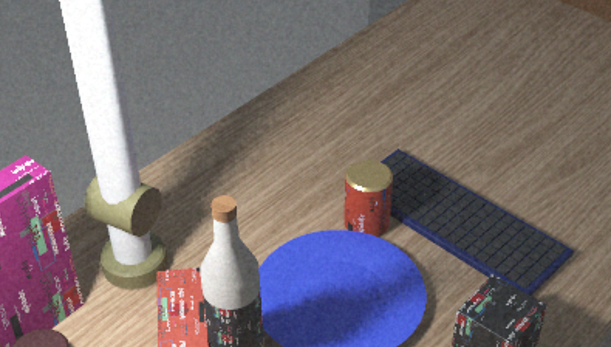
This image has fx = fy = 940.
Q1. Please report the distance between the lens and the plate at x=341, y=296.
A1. 4.6 feet.

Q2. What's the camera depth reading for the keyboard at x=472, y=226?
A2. 4.9 feet.

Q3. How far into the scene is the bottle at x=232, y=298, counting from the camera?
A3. 3.9 feet.

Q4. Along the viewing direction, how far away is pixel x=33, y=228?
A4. 4.1 feet.

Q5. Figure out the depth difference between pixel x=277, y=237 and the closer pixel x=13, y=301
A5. 0.7 feet.

